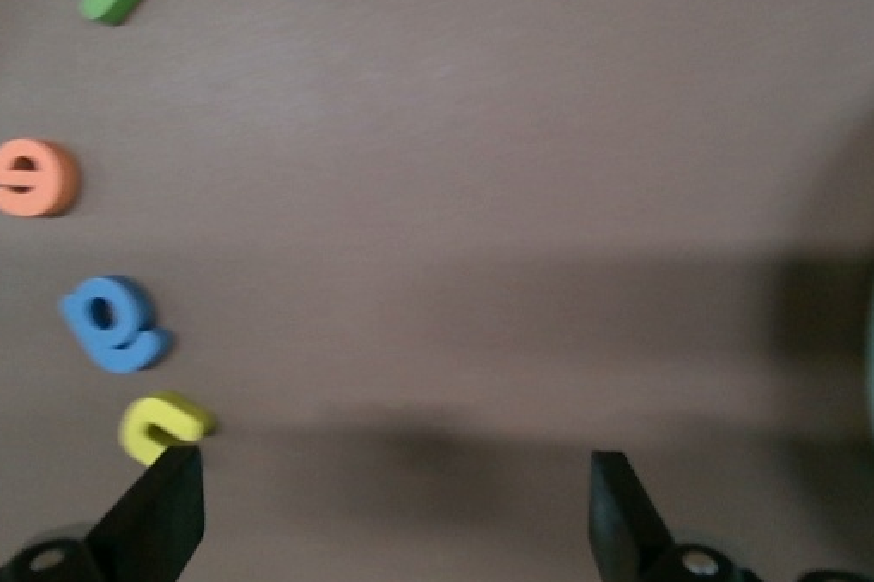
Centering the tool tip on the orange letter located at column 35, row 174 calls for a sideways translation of 12.3 centimeters to the left.
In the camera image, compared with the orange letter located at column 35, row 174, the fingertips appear lower.
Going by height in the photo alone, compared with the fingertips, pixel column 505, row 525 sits lower.
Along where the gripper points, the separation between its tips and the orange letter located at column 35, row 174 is 6.2 centimeters.
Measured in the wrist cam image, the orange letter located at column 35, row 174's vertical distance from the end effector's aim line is 7.0 centimeters up.
